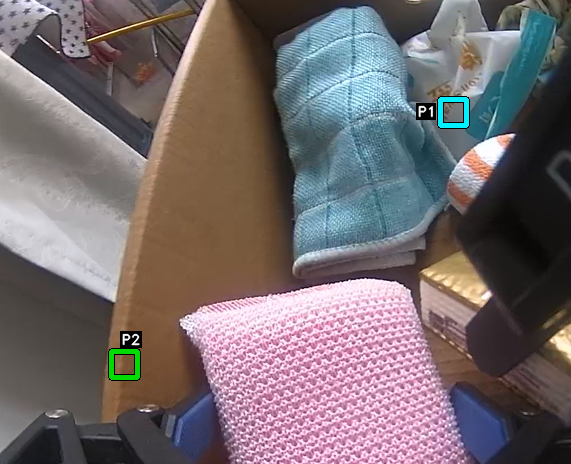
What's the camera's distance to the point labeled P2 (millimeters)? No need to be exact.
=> 132 mm
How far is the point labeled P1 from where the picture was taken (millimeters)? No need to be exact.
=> 192 mm
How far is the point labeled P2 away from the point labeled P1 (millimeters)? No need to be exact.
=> 183 mm
